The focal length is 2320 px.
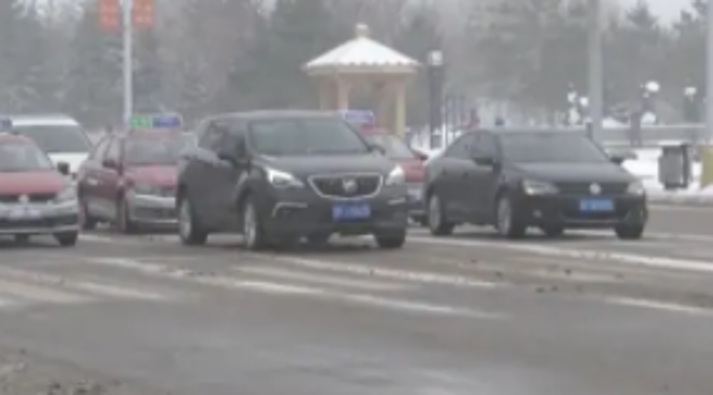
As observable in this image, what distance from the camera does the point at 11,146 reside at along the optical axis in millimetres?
30909

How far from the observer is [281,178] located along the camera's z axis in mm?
27219

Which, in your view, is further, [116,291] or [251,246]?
[251,246]

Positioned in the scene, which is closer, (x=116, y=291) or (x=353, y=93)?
(x=116, y=291)

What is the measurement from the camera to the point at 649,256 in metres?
25.8

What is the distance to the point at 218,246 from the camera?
29647mm

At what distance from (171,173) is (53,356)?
18.3 m

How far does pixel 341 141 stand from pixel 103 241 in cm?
480

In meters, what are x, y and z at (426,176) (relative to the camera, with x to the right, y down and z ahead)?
(0.97, -0.30, 32.47)

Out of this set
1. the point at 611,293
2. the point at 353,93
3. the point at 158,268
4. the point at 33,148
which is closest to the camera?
the point at 611,293

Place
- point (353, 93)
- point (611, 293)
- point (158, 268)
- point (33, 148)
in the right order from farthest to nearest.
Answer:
point (353, 93)
point (33, 148)
point (158, 268)
point (611, 293)

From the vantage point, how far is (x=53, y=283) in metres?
23.1

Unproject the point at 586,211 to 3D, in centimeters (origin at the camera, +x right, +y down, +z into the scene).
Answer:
(289, 17, 2943)

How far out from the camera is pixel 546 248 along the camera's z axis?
2759cm

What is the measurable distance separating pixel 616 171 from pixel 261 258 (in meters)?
5.77

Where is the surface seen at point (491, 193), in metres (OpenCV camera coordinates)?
(1.75, -0.05, 30.36)

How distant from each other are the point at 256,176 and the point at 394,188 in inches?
65.6

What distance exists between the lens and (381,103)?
67.5 metres

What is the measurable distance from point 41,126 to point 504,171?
15.7 m

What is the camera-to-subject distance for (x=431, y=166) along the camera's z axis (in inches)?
1268

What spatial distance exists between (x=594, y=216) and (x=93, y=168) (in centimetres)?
954

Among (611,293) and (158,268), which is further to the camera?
(158,268)

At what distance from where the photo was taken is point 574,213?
96.7 feet
